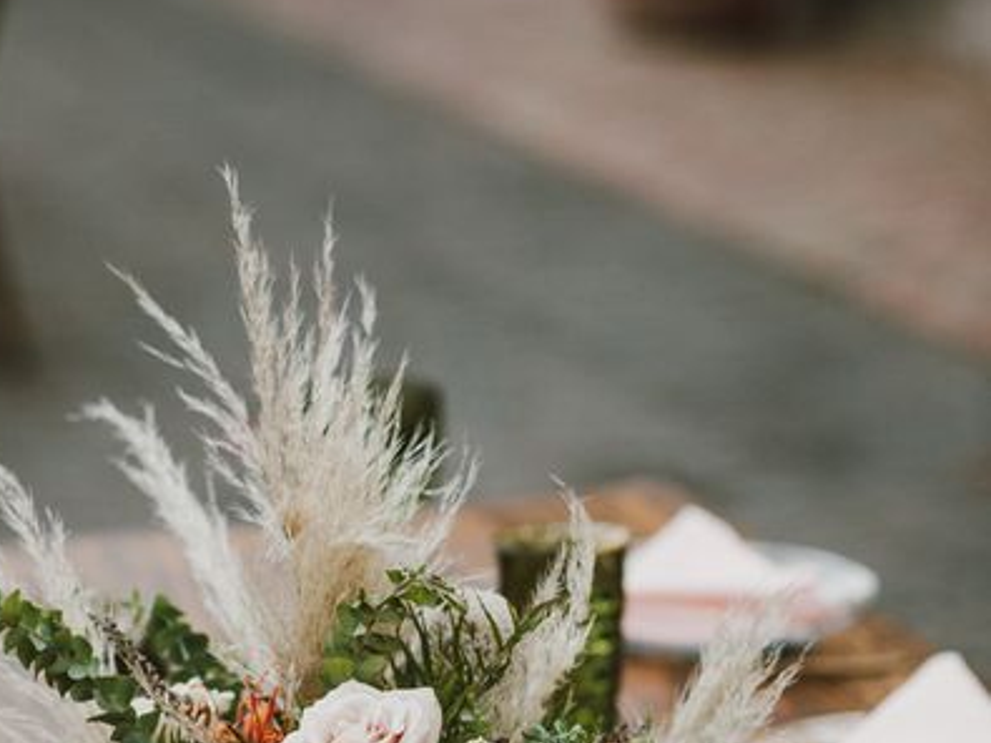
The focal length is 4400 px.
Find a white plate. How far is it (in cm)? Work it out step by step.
Location: (829, 588)
Endpoints: (633, 651), (874, 573)
Apparent size = sqrt((874 - 633)^2 + (651 - 573)^2) = 253 px
Physical size ≈ 13.5 cm
Distance from the camera = focal length * physical size / apparent size = 4400 * 13.5 / 253 = 234.8 cm
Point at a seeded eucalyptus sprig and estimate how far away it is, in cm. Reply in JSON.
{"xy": [61, 676], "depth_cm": 170.2}
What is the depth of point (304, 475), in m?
1.72
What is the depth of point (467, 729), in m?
1.71
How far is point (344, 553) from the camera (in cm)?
173.0
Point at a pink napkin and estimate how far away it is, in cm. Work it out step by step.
Location: (708, 583)
Endpoints: (625, 581), (814, 586)
Apparent size = sqrt((814 - 625)^2 + (586 - 581)^2) = 189 px
Physical size ≈ 9.8 cm
Distance from the camera = focal length * physical size / apparent size = 4400 * 9.8 / 189 = 228.1 cm
